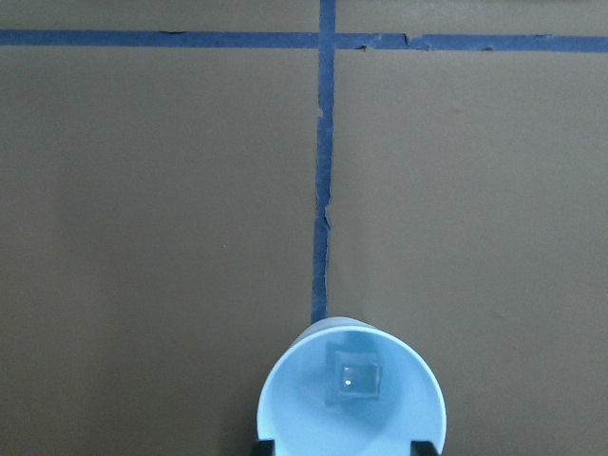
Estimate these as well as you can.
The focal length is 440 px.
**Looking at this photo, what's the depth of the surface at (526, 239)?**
about 26.2 cm

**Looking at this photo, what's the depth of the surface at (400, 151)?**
about 26.5 cm

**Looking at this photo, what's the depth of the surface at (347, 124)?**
about 26.6 cm

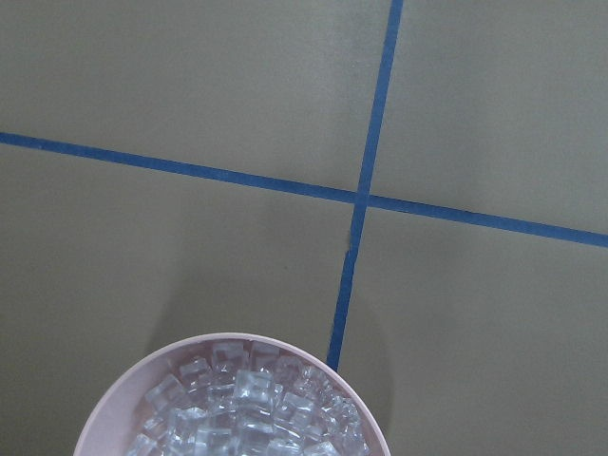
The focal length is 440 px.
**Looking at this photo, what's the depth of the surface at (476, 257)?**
about 36.0 cm

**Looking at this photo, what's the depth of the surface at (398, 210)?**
about 36.8 cm

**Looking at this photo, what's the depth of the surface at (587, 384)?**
about 34.6 cm

